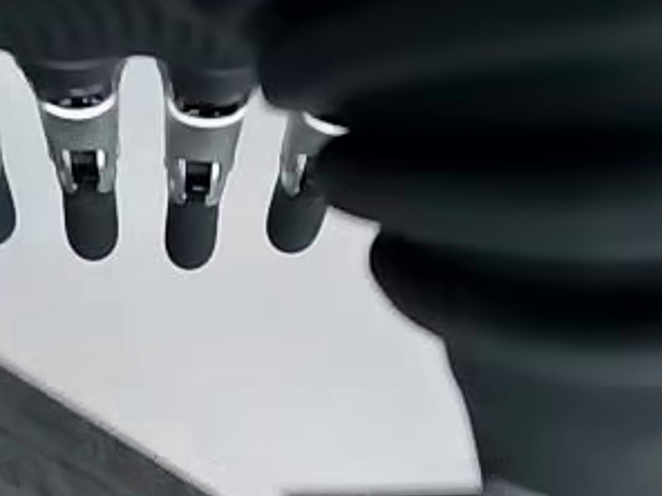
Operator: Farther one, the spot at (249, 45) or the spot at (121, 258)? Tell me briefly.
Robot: It would be the spot at (121, 258).
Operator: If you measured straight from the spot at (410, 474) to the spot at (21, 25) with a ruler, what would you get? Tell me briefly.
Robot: They're about 39.5cm apart.
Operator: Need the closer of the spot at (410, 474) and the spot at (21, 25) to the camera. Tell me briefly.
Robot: The nearer one is the spot at (21, 25).
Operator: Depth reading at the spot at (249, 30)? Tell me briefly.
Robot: Approximately 6.9cm.
